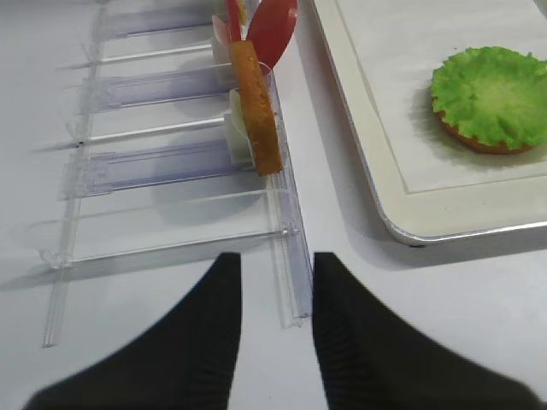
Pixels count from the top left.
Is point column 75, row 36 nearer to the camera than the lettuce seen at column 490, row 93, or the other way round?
Closer: the lettuce seen at column 490, row 93
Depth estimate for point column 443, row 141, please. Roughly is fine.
I'd estimate 0.40 meters.
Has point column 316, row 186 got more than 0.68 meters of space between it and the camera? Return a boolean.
False
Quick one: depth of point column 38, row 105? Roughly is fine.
I'd say 0.46 meters.
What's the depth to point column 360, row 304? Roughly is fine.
Depth: 0.09 meters.
